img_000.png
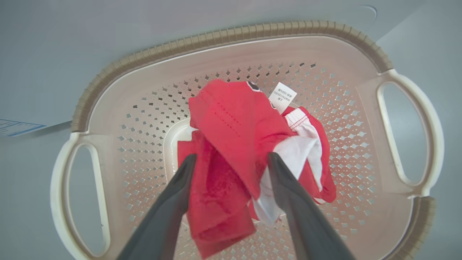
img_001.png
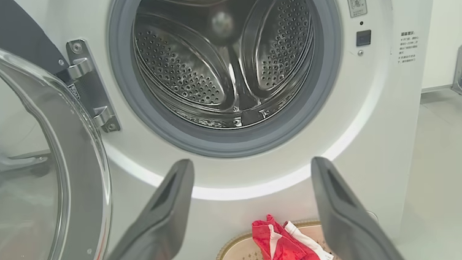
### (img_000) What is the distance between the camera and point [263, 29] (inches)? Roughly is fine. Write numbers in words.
six inches

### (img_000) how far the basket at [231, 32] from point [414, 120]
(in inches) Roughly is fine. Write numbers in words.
eighteen inches

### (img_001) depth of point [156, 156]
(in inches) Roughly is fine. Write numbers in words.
twenty inches

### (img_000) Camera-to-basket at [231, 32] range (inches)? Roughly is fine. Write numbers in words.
six inches

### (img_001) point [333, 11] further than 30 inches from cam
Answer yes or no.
no

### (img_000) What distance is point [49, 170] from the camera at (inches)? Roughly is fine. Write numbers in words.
nine inches

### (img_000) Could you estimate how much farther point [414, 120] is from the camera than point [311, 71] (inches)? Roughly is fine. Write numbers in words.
seven inches

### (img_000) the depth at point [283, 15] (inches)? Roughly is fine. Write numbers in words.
seven inches

